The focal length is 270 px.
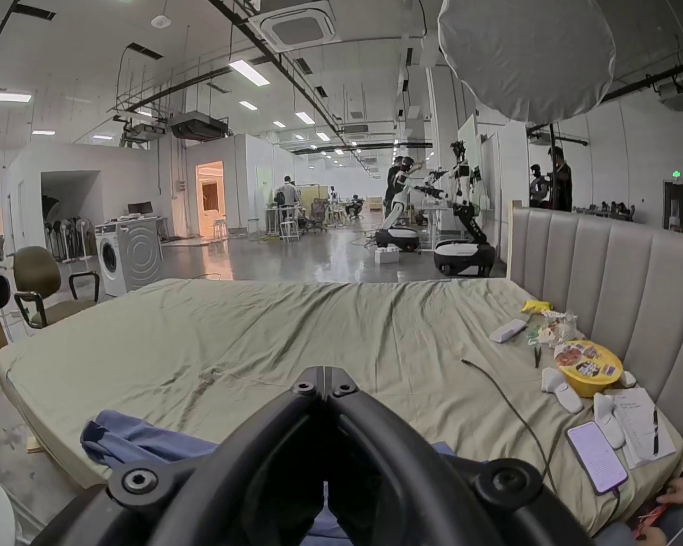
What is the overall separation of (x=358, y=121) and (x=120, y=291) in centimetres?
772.4

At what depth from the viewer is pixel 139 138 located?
18.332ft

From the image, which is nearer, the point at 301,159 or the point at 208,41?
the point at 208,41

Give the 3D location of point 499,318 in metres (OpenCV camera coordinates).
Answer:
(0.531, 0.159, 0.802)

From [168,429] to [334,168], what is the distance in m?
7.637

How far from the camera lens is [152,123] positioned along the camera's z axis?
564.7 cm

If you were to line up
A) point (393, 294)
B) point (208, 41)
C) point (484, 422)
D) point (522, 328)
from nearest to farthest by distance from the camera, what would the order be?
point (484, 422) → point (522, 328) → point (393, 294) → point (208, 41)

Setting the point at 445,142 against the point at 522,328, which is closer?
the point at 522,328

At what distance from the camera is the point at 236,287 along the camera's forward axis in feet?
4.062

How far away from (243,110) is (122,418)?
342.24 inches

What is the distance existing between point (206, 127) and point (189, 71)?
1765 mm

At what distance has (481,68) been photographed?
2.906 ft

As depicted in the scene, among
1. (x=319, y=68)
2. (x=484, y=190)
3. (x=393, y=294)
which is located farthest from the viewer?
(x=319, y=68)

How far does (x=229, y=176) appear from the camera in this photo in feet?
22.198

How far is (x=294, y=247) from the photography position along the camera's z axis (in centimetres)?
524.5

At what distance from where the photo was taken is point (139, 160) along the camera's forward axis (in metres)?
5.900

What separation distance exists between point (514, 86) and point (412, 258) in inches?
120.83

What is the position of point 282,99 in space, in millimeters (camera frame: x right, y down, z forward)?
(-1694, -5104, 6694)

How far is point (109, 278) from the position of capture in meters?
2.275

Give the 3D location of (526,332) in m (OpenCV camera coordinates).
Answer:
(0.563, 0.188, 0.686)

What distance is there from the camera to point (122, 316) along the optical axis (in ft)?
2.818

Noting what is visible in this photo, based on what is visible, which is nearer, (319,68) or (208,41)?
(208,41)

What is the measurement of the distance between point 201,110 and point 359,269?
21.867ft
